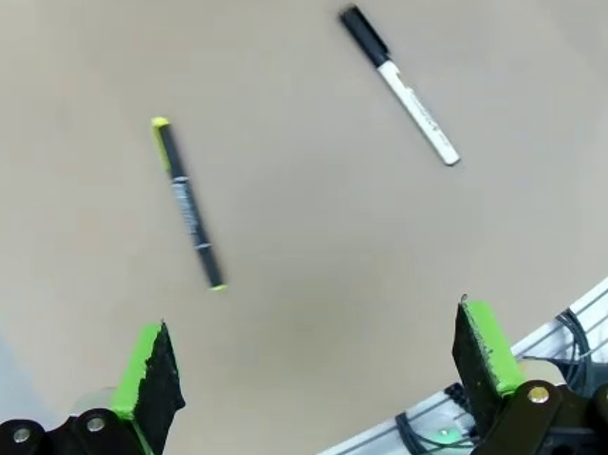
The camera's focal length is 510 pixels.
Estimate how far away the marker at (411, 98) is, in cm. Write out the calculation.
Physical size ~ 13.7 cm
Edges: (345, 9), (457, 161)
Apparent size = sqrt((457 - 345)**2 + (161 - 9)**2) = 189 px
Distance from the camera = focal length * physical size / apparent size = 510 * 13.7 / 189 = 37.0 cm
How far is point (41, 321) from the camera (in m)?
0.39
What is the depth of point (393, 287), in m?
0.37
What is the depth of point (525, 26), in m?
0.35
